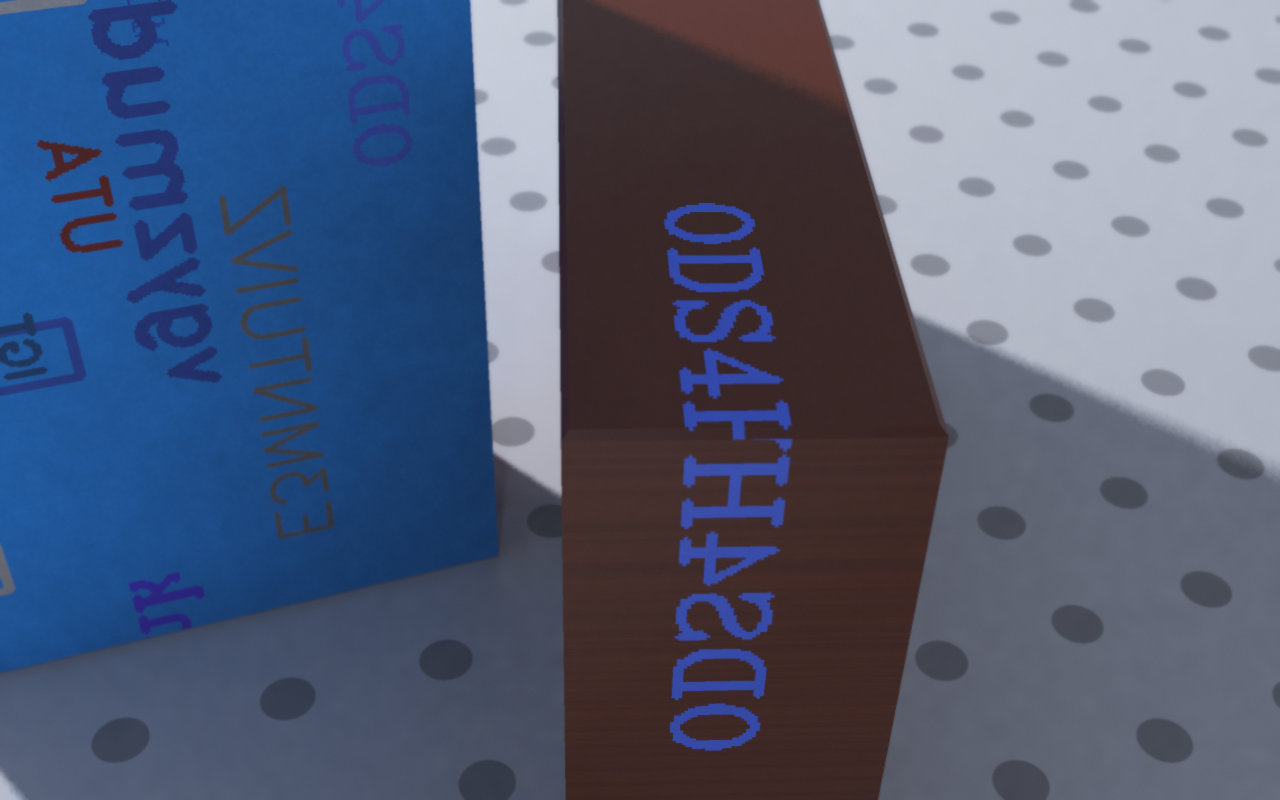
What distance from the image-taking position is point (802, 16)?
8.28 inches

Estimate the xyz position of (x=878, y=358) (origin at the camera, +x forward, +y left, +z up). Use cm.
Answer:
(15.3, -2.3, 0.4)

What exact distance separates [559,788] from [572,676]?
7.1cm

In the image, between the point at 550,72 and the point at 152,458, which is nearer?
the point at 152,458

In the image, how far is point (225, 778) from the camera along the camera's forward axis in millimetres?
230

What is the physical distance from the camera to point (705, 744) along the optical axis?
0.17 m

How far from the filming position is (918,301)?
325mm

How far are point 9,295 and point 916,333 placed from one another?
0.12 metres

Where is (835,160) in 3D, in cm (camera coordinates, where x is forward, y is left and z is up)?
(18.2, -2.3, 2.8)

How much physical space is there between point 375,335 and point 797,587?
0.305 feet

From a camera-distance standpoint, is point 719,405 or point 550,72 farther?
point 550,72

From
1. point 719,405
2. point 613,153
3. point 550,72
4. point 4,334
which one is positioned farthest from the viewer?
point 550,72

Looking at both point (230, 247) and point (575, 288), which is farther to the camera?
point (230, 247)

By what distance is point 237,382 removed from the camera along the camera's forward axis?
22.5cm

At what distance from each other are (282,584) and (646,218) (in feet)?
0.36

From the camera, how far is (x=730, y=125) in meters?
0.19

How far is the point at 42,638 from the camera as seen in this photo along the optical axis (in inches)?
9.52

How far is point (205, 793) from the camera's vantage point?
0.23 m

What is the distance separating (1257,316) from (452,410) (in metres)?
0.18

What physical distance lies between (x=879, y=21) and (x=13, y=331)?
27.8 cm

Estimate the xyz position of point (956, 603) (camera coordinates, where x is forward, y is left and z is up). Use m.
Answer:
(0.260, -0.052, -0.034)

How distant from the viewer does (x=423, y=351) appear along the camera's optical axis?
0.764 feet

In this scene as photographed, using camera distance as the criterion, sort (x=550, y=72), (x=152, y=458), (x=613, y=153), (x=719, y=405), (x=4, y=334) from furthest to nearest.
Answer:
(x=550, y=72) > (x=152, y=458) > (x=4, y=334) > (x=613, y=153) > (x=719, y=405)
